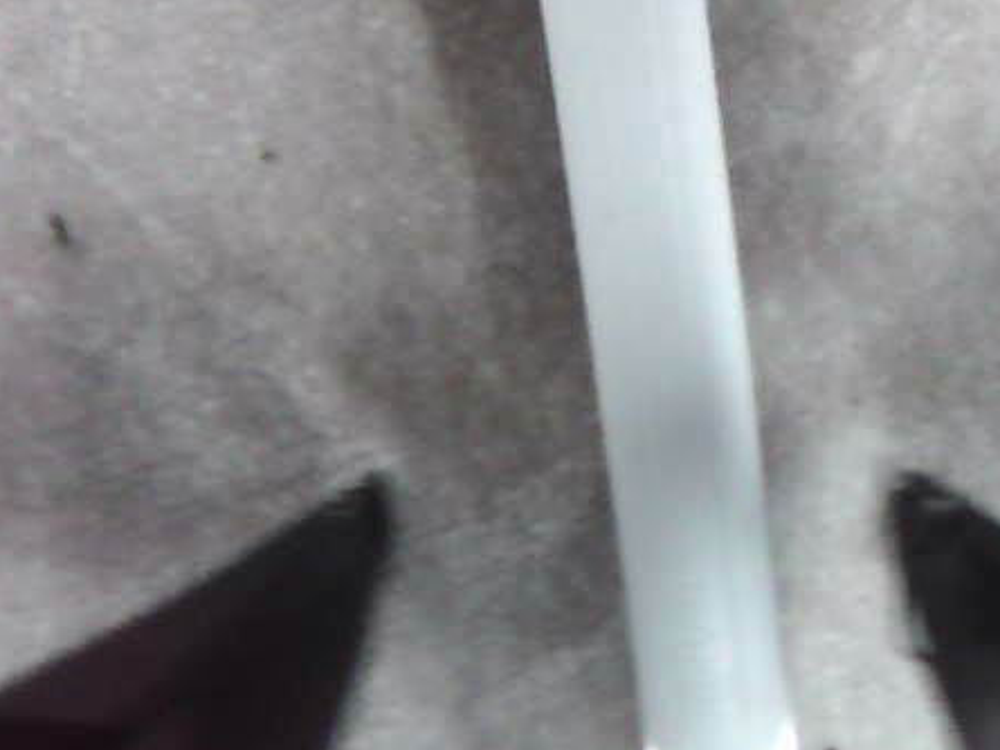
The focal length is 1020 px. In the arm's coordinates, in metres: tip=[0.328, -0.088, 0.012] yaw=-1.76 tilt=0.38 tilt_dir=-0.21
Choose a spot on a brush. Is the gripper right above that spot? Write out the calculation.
Brush: pixel (659, 349)
Going straight down, the gripper lands at: (641, 510)
Offset right in the image ≈ 0.002 m
Offset up in the image ≈ 0.022 m
Image right, in the arm's axes = (cos(yaw), sin(yaw)) = (cos(-1.76), sin(-1.76)) = (-0.188, -0.982)
Image up, in the arm's axes = (-sin(yaw), cos(yaw)) = (0.982, -0.188)
Move = offset right * image right + offset up * image up = 0.002 * (-0.188, -0.982) + 0.022 * (0.982, -0.188) = (0.021, -0.006) m
New position = tip + move = (0.328, -0.088) + (0.021, -0.006) = (0.349, -0.094) m
Length of the move = sqrt(0.021^2 + (-0.006)^2) = 0.022 m
Lined up (within 0.02 m)? 0.022 >= 0.02, so no
